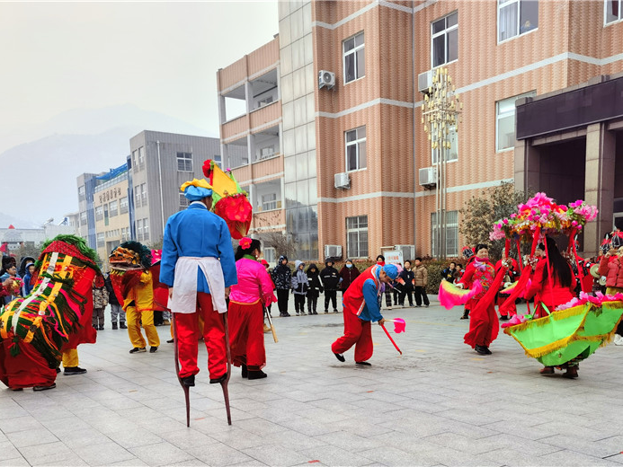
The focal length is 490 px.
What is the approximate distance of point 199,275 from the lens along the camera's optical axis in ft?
13.6

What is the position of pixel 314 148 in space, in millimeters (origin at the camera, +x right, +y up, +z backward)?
(128, 4140, -23830)

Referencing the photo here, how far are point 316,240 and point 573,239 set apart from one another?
1763 cm

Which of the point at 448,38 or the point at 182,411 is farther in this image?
the point at 448,38

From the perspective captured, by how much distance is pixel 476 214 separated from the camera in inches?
630

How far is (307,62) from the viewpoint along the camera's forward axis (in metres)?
24.1

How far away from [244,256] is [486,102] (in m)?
15.7

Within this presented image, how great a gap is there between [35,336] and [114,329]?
21.3 ft

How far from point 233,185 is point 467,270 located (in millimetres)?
4167

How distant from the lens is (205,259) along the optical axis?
4192 mm

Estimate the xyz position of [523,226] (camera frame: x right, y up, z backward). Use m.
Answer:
(2.79, 0.09, -6.47)

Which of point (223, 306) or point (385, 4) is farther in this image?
point (385, 4)

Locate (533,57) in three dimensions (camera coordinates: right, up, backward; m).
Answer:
(7.74, 6.16, -17.11)

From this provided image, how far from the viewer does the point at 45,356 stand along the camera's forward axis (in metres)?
5.63

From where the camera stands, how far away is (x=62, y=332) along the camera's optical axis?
568 centimetres

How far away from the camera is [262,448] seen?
141 inches

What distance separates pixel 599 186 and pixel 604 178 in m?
0.28

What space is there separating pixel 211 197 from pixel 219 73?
28001 mm

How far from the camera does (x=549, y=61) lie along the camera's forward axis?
54.5ft

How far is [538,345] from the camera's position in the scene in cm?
555

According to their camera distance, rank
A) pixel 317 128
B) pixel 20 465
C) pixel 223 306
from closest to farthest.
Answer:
pixel 20 465, pixel 223 306, pixel 317 128

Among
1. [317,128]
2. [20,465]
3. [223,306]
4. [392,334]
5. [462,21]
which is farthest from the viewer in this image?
[317,128]
